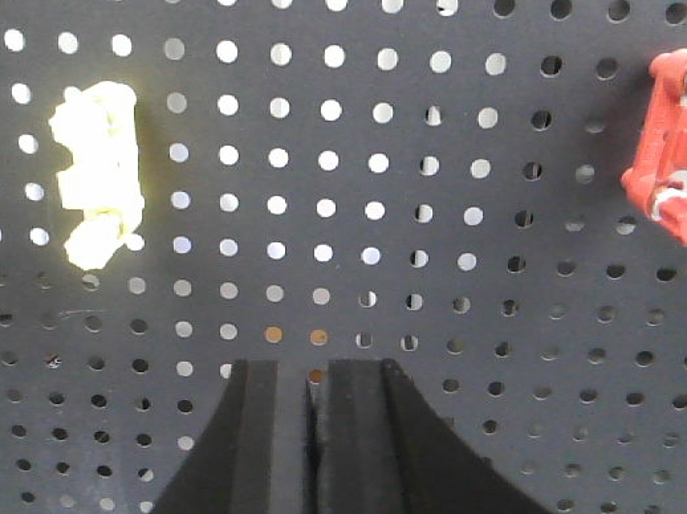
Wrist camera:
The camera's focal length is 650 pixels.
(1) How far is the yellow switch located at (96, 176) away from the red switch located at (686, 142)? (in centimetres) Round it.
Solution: 17 centimetres
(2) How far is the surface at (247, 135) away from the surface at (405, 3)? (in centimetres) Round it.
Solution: 6 centimetres
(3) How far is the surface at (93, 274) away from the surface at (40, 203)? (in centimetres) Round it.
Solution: 3 centimetres
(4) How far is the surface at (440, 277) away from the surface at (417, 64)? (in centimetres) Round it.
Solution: 7 centimetres
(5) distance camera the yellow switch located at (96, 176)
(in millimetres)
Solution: 187 millimetres
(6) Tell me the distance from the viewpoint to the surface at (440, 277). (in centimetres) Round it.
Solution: 22 centimetres
